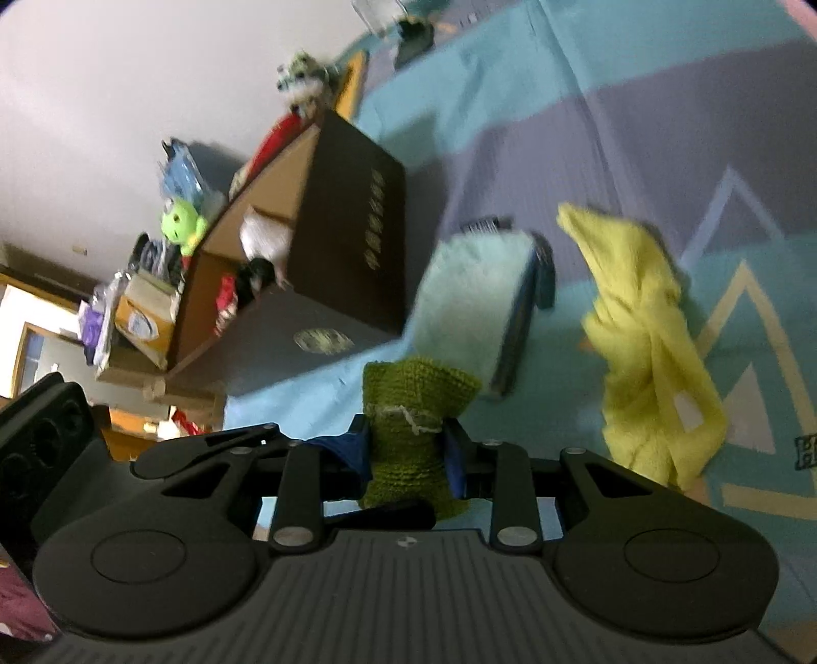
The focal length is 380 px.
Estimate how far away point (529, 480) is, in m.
0.081
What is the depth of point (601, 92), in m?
0.221
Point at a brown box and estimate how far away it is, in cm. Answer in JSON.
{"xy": [338, 187], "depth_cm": 27.4}
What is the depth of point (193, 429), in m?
1.467
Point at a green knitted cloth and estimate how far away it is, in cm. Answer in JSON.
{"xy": [409, 395], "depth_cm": 14.1}
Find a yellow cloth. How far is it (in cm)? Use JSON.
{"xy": [656, 377], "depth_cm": 13.4}
